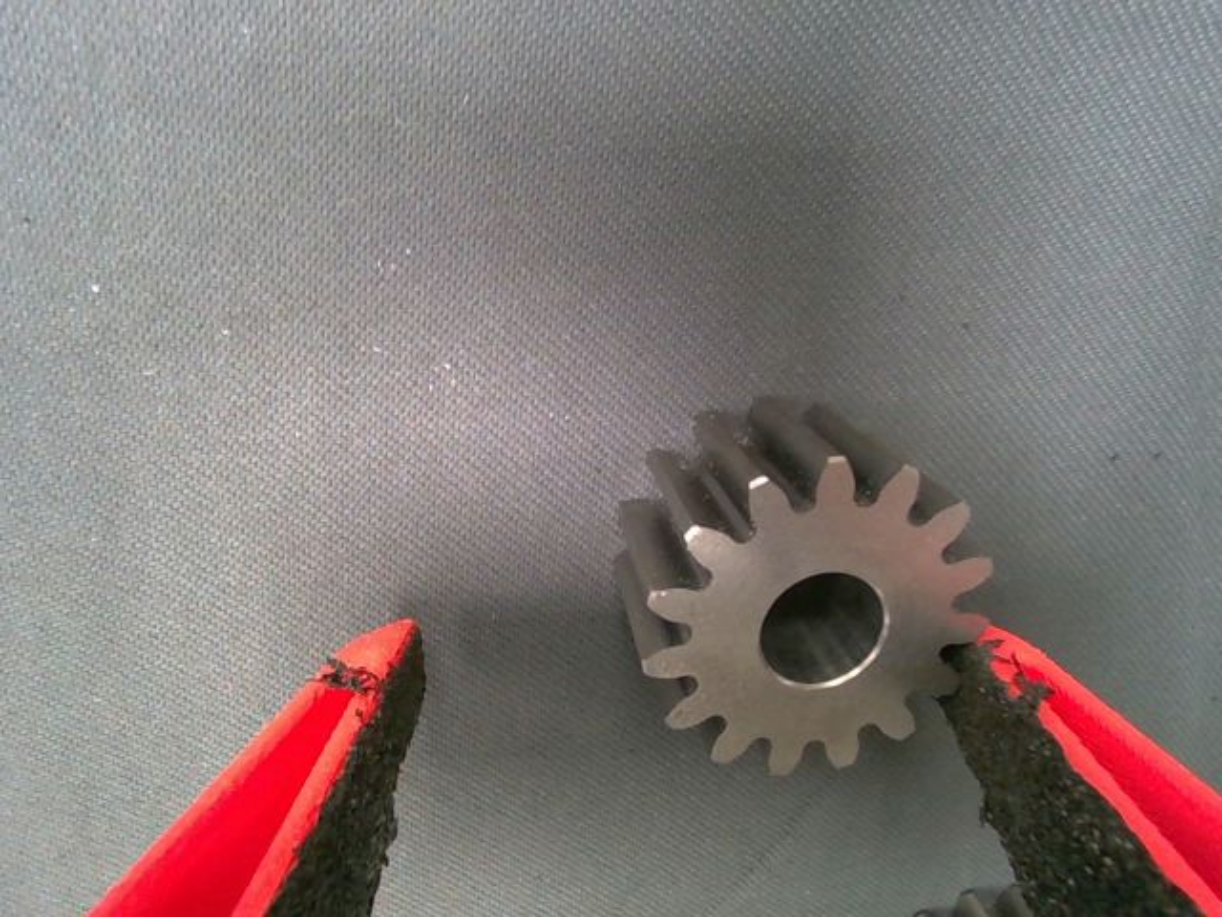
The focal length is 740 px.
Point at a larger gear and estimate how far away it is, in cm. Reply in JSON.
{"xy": [749, 562], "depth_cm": 8.0}
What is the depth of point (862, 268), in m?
0.099
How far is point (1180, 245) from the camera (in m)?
0.105
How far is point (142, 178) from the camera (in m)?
0.083
